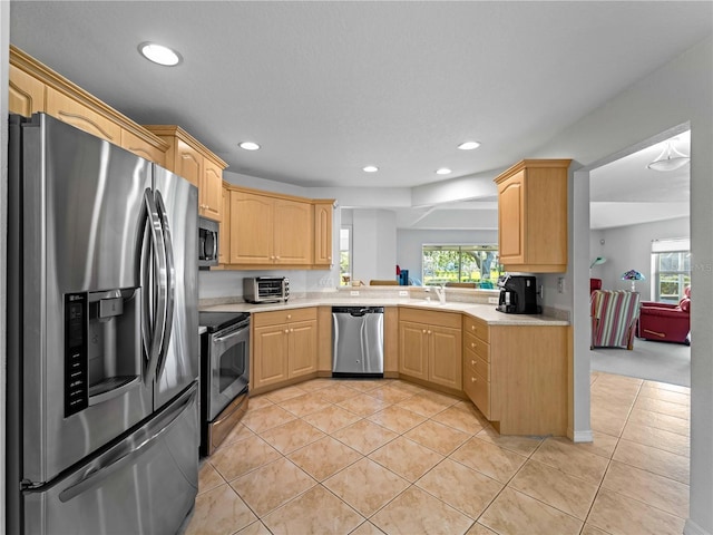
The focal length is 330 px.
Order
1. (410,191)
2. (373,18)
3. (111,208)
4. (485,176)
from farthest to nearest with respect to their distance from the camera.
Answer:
(410,191), (485,176), (373,18), (111,208)

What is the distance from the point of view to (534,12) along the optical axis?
1397 mm

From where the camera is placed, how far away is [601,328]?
16.8 ft

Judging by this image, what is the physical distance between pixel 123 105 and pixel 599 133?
3.24 m

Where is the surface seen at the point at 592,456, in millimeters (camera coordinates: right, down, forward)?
(1617, 1296, 2252)

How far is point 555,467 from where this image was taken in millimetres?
2117

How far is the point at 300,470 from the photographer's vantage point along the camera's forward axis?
6.79ft

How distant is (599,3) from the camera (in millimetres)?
1355

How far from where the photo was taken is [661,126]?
5.92 feet

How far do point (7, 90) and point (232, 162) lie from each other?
2.60 metres

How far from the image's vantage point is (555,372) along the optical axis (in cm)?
255

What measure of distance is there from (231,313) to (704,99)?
331 cm

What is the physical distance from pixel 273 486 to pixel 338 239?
305cm

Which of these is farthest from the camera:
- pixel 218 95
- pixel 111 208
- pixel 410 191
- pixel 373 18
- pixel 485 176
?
pixel 410 191

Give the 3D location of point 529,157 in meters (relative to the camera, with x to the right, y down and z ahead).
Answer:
(1.67, -1.06, 3.16)

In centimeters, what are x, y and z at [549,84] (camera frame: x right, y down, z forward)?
(115, -109, 195)

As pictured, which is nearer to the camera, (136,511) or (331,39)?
(136,511)

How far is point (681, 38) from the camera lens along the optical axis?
5.16 ft

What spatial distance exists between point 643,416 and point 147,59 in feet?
14.7

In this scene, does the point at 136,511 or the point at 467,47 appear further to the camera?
the point at 467,47

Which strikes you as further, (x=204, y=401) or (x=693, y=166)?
(x=204, y=401)

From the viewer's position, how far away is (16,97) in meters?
1.40

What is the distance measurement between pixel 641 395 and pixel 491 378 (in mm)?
2009
